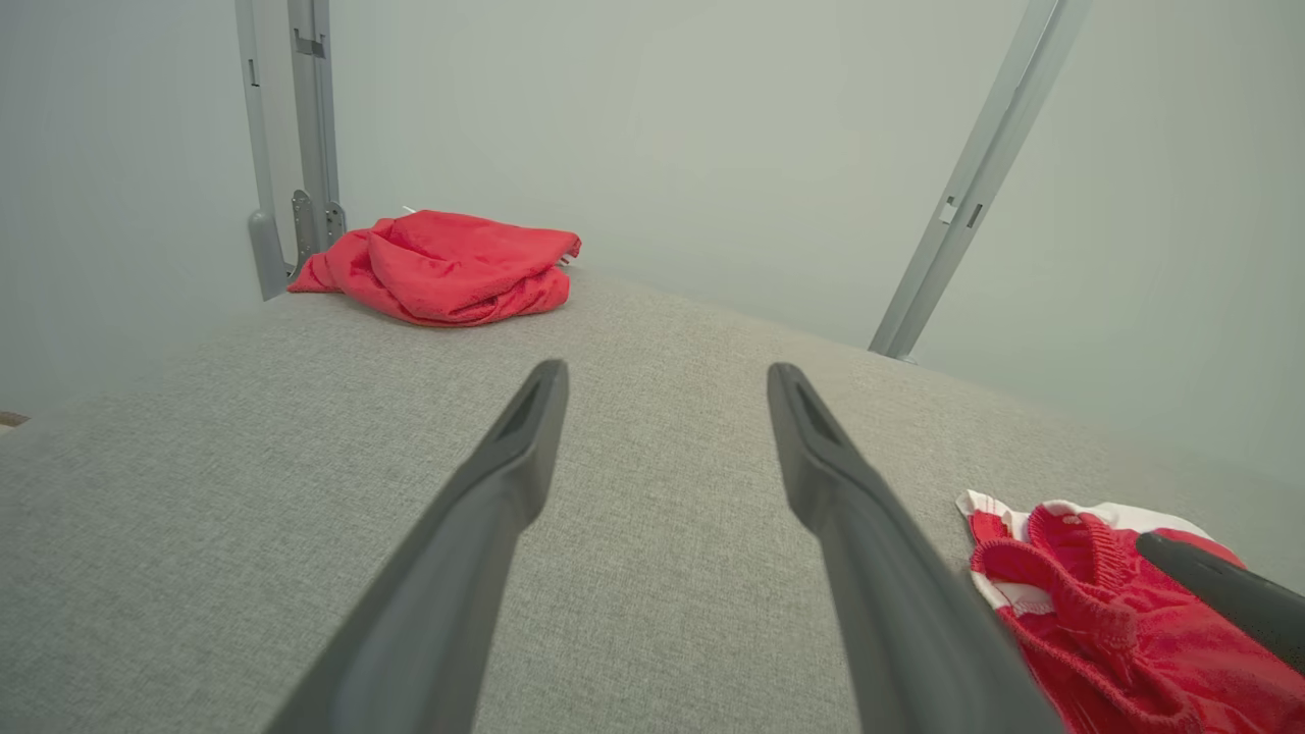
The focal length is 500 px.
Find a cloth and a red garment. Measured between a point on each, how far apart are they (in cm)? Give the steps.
Cloth: pixel (1144, 666), depth ≈ 19.4 cm
Red garment: pixel (441, 268), depth ≈ 37.9 cm
Offset across the image ≈ 41.4 cm
Depth offset = 37.9 - 19.4 = 18.5 cm
Straight-line distance = √(offset across the image² + depth offset²) = √(41.4² + 18.5²) = 45.3 cm
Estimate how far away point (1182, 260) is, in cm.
67.3
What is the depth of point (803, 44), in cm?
65.0
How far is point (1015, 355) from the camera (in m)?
0.79
